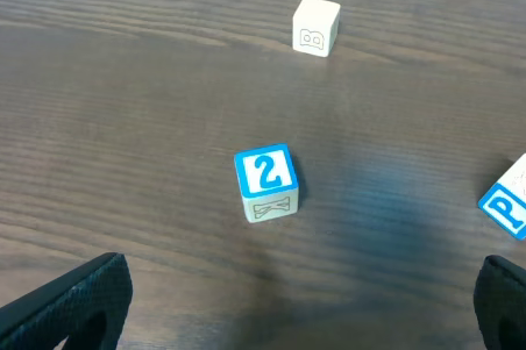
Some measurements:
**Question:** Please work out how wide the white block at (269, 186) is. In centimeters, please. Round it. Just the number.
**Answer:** 3

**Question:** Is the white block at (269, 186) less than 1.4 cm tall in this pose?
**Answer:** No

